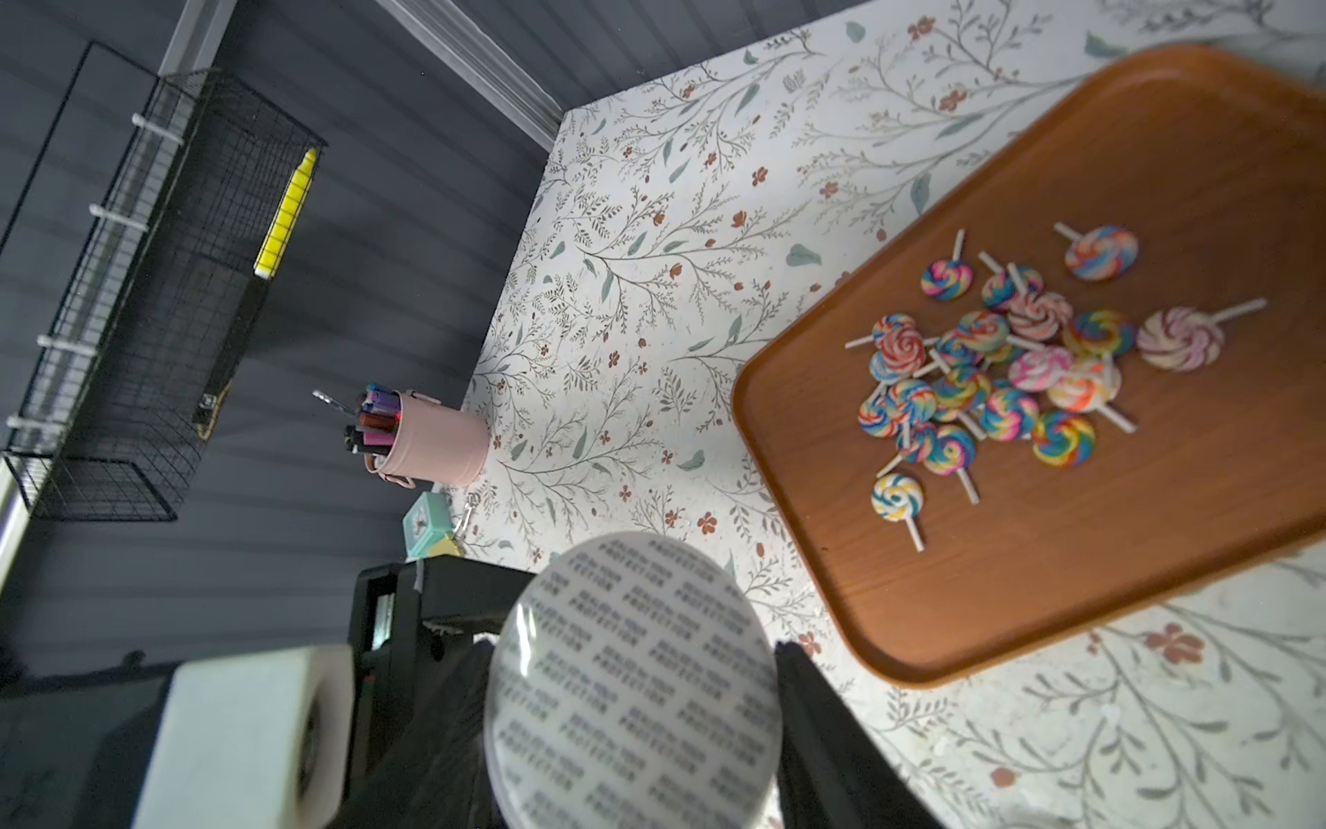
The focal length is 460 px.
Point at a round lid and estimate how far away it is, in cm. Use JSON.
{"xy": [632, 718], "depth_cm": 7.0}
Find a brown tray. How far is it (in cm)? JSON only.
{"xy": [1181, 150], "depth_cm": 23.3}
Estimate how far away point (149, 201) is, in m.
0.456
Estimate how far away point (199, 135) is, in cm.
46.9
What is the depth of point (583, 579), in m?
0.081
